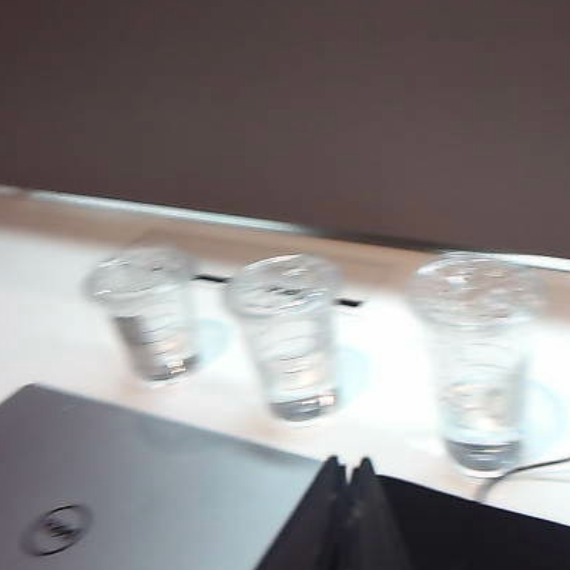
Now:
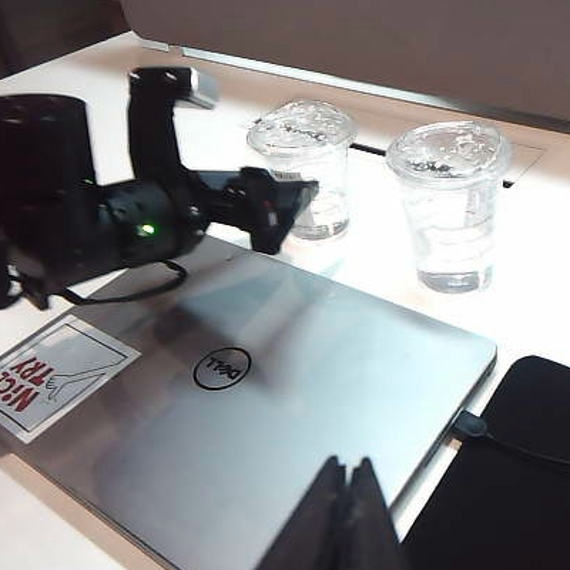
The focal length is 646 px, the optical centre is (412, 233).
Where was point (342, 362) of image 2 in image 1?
[183, 508]
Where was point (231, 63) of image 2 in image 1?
[83, 202]
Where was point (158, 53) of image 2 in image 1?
[3, 199]
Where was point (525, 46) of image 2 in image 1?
[364, 175]
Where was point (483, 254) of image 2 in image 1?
[325, 378]
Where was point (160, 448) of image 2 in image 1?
out of view
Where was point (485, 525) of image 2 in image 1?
out of view
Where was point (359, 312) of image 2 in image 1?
[203, 452]
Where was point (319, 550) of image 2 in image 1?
on the gripper
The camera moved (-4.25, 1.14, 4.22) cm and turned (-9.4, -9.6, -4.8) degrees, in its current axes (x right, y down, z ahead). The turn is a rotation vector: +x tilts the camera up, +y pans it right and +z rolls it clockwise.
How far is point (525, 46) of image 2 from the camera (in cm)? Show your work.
Same point in image 1: (364, 175)
Lens distortion: small
With the camera's turn undone = (364, 175) rotated by (9.4, 9.6, 4.8) degrees = (483, 66)
Disparity in x = 483 − 525 = -42 px
Pixels from centre = 483 − 412 = 71 px
Depth = (focal length × move right − pixels from centre × move ahead) ÷ disparity = (646 × (-4.25) − 71 × 4.22) ÷ (-42) = (-2745.5 − 299.62) ÷ (-42) = -3045.12 ÷ (-42) = 72.5 cm
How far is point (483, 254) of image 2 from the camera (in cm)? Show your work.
Same point in image 1: (325, 378)
Lens distortion: small
With the camera's turn undone = (325, 378) rotated by (9.4, 9.6, 4.8) degrees = (428, 266)
Disparity in x = 428 − 483 = -55 px
Pixels from centre = 428 − 412 = 16 px
Depth = (focal length × move right − pixels from centre × move ahead) ÷ disparity = (646 × (-4.25) − 16 × 4.22) ÷ (-55) = (-2745.5 − 67.52) ÷ (-55) = -2813.02 ÷ (-55) = 51.1 cm
